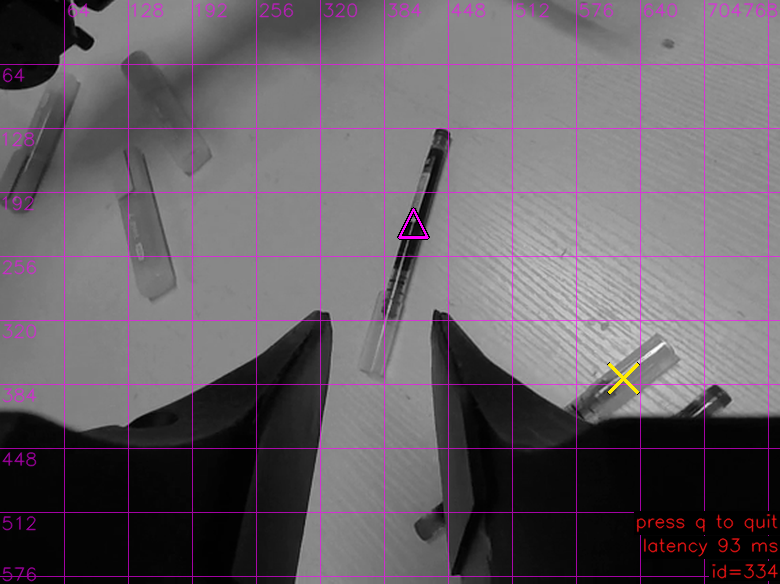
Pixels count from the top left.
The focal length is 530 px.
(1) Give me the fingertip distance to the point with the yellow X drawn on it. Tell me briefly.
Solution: Looks like 14.1 cm.
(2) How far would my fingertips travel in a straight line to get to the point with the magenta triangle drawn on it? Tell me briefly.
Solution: Close to 14.7 cm.
